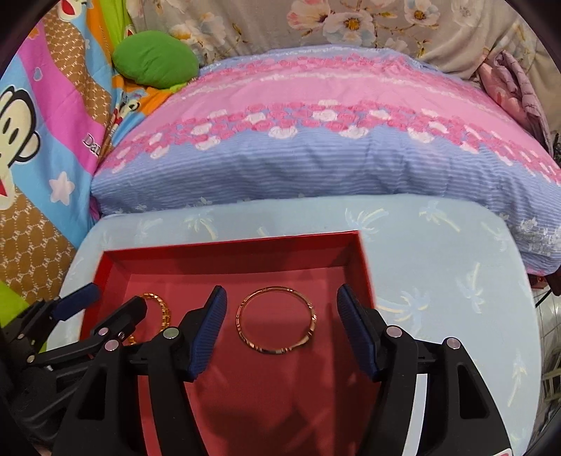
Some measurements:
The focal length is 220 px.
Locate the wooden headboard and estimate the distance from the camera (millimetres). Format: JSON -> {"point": null, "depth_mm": null}
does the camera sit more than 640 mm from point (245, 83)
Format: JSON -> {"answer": false}
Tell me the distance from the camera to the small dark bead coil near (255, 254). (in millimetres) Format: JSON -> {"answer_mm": null}
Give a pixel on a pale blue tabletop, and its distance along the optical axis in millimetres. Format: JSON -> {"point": [438, 252], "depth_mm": 170}
